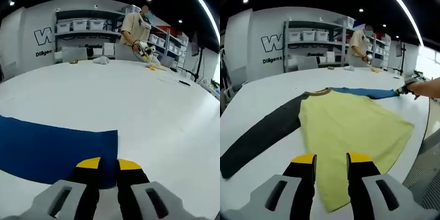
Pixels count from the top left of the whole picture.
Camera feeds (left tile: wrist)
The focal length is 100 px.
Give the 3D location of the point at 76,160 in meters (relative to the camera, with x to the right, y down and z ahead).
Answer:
(-0.045, 0.069, 0.114)

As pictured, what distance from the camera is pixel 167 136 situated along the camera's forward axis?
167mm

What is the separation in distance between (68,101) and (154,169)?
0.25 m

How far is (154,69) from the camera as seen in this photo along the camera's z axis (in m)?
0.72

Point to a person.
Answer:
(136, 29)

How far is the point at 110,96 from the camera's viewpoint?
0.888ft

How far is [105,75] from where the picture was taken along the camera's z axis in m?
0.43

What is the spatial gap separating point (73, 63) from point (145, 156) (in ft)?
2.59

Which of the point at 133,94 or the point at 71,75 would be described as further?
the point at 71,75

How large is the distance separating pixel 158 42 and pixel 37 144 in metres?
3.29

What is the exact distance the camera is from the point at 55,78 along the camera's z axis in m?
0.39

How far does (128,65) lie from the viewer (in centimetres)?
71.9

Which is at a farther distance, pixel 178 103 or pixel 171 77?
pixel 171 77

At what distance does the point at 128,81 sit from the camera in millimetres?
388

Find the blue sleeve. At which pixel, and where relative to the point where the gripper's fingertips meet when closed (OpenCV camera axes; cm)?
[51,147], offset (-9.5, -0.4, -0.2)

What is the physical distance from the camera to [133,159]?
12.8cm

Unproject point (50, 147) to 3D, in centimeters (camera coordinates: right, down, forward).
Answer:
(-9.2, 5.8, 12.3)

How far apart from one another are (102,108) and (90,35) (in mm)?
2568
